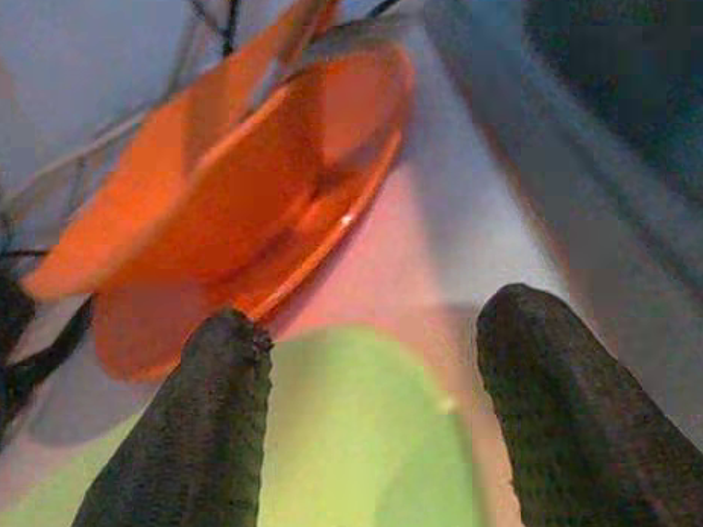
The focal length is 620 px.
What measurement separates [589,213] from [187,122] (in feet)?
0.864

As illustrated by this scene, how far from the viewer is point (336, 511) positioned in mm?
151

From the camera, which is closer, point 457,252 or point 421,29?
point 457,252

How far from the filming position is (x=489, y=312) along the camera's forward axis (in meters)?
0.102

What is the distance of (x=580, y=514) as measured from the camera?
67 millimetres

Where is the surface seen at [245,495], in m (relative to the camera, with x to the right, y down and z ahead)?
(-0.013, 0.028, 0.073)

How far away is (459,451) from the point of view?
14.3 centimetres

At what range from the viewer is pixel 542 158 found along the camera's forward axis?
20.8cm

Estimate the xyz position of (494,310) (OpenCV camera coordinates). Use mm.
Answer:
(23, 8, 100)

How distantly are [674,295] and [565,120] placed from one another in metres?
0.101

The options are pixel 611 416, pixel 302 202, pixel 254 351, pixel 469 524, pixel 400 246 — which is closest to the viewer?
pixel 611 416

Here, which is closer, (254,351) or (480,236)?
(254,351)

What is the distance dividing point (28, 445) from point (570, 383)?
35.8 cm

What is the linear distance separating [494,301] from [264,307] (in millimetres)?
146

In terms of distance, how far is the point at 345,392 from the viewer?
17.6 centimetres

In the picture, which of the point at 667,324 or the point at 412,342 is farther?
the point at 412,342

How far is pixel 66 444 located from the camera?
12.22 inches

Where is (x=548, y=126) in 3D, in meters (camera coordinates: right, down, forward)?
(0.069, -0.048, 0.221)

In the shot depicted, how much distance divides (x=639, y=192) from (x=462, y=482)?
0.095 metres

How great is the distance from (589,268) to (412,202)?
9.5cm

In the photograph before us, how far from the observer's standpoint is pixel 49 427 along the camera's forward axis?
0.339m

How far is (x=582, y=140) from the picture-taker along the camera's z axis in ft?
0.671

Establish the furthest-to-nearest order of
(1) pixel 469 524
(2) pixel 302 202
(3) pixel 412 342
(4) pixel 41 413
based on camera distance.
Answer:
(4) pixel 41 413
(2) pixel 302 202
(3) pixel 412 342
(1) pixel 469 524
